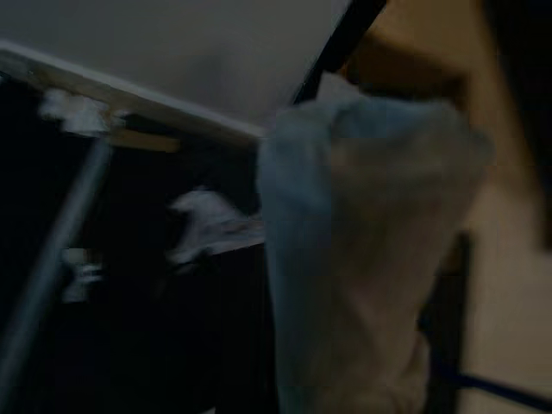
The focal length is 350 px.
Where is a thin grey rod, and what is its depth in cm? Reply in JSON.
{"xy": [52, 260], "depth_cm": 60.6}
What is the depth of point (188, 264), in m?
0.661
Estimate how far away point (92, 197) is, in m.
0.645
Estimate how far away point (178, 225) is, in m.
0.674
